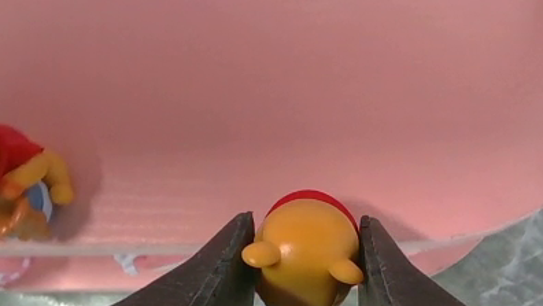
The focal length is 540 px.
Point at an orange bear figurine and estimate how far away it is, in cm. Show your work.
Position in the image: (305, 254)
Endpoints: (267, 216), (344, 297)
Size in the image = sqrt((344 - 267)**2 + (297 - 216)**2) = 112 px
Actual size ~ 2.4 cm
Depth = focal length * actual size / size in the image = 540 * 2.4 / 112 = 11.6 cm
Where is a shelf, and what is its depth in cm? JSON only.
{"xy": [288, 14], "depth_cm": 18.5}
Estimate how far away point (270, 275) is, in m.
0.113
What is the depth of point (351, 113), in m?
0.173
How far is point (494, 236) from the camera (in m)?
0.354
